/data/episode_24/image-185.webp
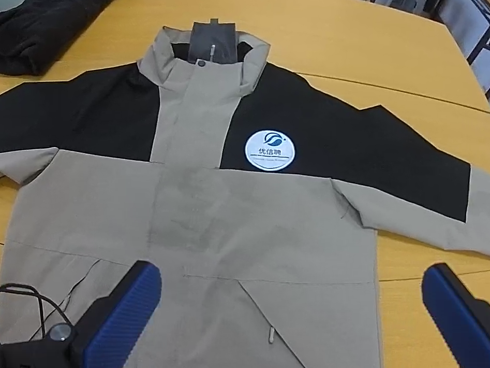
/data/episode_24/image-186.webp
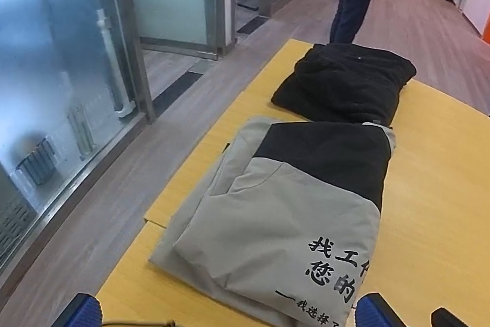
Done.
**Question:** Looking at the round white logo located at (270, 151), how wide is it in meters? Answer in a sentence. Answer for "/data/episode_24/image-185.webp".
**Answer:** I'd estimate 0.077m.

